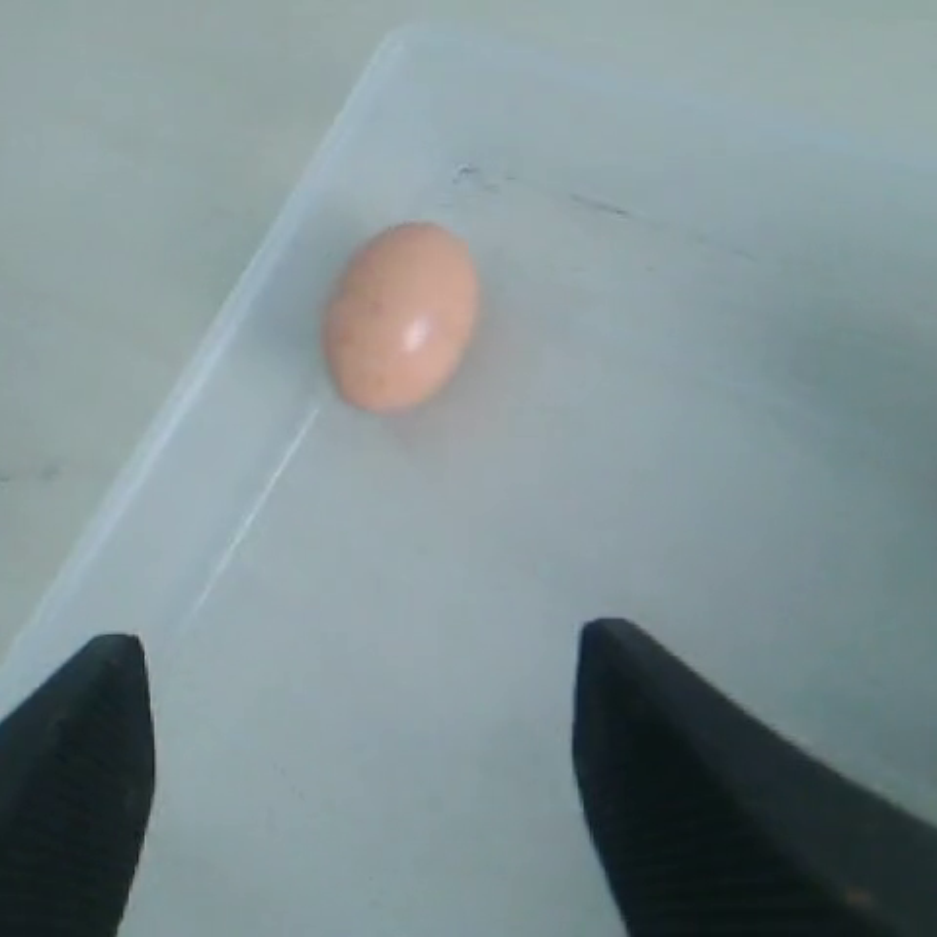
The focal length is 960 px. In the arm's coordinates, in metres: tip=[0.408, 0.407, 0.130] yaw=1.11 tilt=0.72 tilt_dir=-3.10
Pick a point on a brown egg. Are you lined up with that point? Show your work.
Brown egg: at (401, 313)
Where the gripper would land if lowered vertically: (564, 701)
Offset right in the picture ~ -0.032 m
Offset up in the picture ~ 0.100 m
Picture right, in the arm's axes = (cos(yaw), sin(yaw)) = (cos(1.11), sin(1.11)) = (0.445, 0.896)
Picture up, in the arm's axes = (-sin(yaw), cos(yaw)) = (-0.896, 0.445)
Move = offset right * picture right + offset up * picture up = -0.032 * (0.445, 0.896) + 0.100 * (-0.896, 0.445) = (-0.104, 0.016) m
Goal = tip + move = (0.408, 0.407) + (-0.104, 0.016) = (0.304, 0.423) m
Length of the move = sqrt((-0.104)**2 + 0.016**2) = 0.105 m
Lined up (within 0.02 m)? 0.105 >= 0.02, so no
